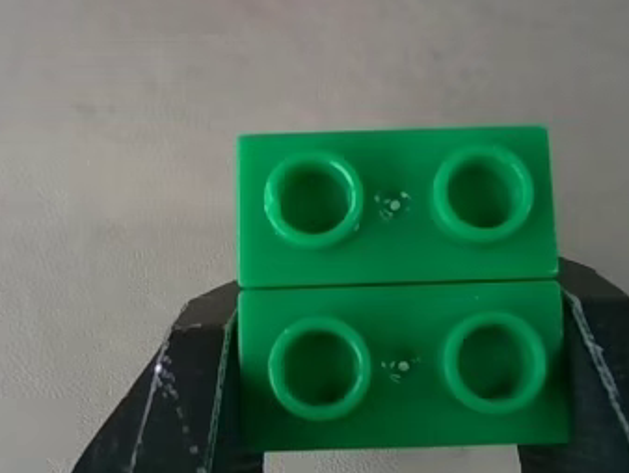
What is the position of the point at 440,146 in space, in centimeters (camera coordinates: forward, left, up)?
(7.9, -1.3, 1.0)

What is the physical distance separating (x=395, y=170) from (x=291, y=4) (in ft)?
0.206

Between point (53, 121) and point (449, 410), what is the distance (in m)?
0.082

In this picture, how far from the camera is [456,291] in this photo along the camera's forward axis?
0.077 m

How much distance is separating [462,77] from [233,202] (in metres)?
0.047

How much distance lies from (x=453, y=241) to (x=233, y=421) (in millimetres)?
29

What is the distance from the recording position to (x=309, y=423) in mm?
76

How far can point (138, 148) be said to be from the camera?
0.119 metres

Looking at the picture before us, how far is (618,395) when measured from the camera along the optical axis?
6.6cm

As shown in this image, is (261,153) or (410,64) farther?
(410,64)

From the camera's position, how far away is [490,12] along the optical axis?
132 mm

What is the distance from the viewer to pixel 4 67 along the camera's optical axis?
0.405 ft

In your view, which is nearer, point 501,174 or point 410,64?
point 501,174

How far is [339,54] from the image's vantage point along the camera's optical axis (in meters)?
0.127

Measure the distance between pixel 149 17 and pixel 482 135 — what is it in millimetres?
73

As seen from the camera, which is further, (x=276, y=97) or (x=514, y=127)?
(x=276, y=97)

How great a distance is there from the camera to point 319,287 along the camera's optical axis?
0.078m

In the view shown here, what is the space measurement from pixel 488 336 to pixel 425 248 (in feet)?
0.037

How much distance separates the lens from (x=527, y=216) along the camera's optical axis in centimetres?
7.6

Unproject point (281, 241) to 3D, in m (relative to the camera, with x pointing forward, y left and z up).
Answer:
(0.079, 0.003, -0.001)

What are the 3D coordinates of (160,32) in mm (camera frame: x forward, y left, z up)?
(127, 26, 35)
